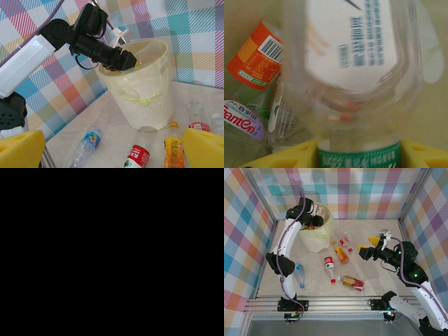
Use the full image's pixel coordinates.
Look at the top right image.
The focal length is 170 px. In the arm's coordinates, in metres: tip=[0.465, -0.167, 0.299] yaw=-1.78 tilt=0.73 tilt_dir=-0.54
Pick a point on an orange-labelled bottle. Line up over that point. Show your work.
Orange-labelled bottle: at (256, 57)
Spot straight below the gripper: (360, 148)
Gap right in the picture ≈ -0.095 m
Gap up in the picture ≈ 0.091 m
Picture right, in the arm's axes = (cos(yaw), sin(yaw)) = (cos(-1.78), sin(-1.78)) = (-0.208, -0.978)
Picture up, in the arm's axes = (-sin(yaw), cos(yaw)) = (0.978, -0.208)
Move = gap right × picture right + gap up × picture up = -0.095 × (-0.208, -0.978) + 0.091 × (0.978, -0.208) = (0.109, 0.074) m
New position = tip + move = (0.465, -0.167) + (0.109, 0.074) = (0.574, -0.093) m
Distance to move = √(0.109² + 0.074²) = 0.132 m
Lined up to begin with (within 0.02 m)? 0.132 ≥ 0.02, so no
